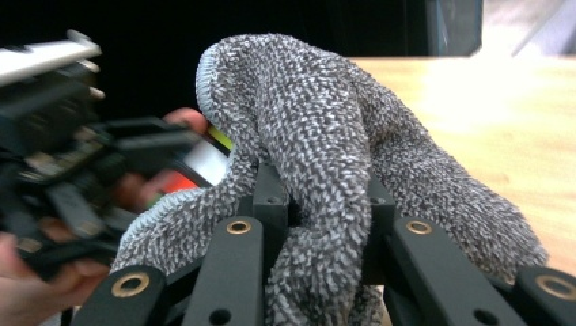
the point at (387,48) z-depth	132.4 cm
Distance (the point at (448,75), the point at (30,82))	47.4 cm
depth of the grey knitted cloth at (319,156)	7.7 cm
